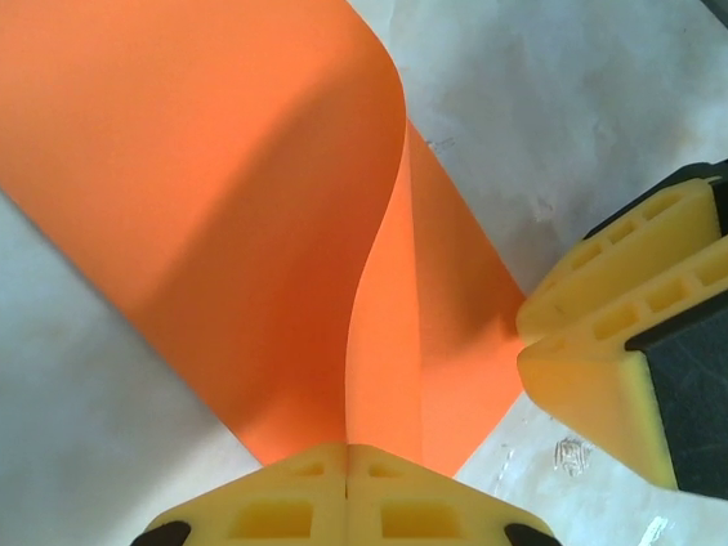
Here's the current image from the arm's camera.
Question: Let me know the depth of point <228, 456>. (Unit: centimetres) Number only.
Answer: 12.4

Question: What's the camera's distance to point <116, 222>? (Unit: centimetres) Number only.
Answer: 11.3

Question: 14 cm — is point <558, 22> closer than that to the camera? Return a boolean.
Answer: false

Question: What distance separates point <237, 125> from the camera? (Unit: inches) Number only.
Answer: 5.0

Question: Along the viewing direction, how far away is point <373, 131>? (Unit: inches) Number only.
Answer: 5.7

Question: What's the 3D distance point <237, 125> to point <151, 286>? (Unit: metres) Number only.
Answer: 0.046

